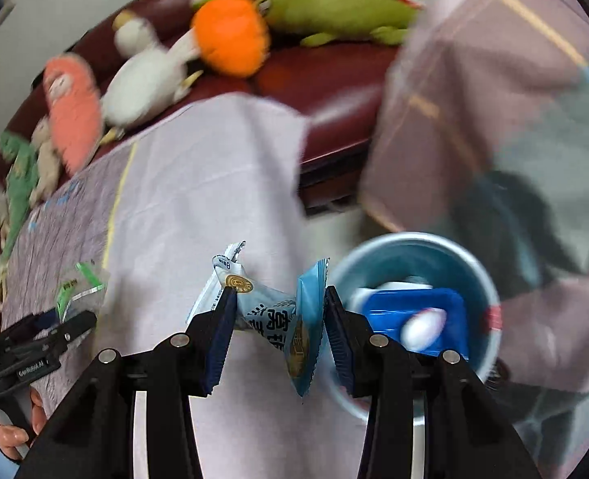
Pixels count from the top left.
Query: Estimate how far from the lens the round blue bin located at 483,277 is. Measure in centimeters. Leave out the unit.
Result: 24.1
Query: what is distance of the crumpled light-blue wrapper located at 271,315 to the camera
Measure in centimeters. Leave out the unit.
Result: 12.1
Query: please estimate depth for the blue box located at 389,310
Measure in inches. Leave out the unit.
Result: 12.9
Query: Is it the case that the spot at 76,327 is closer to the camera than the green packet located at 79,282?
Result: Yes
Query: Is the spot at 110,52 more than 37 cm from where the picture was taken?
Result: Yes
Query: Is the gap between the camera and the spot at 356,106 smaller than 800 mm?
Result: Yes
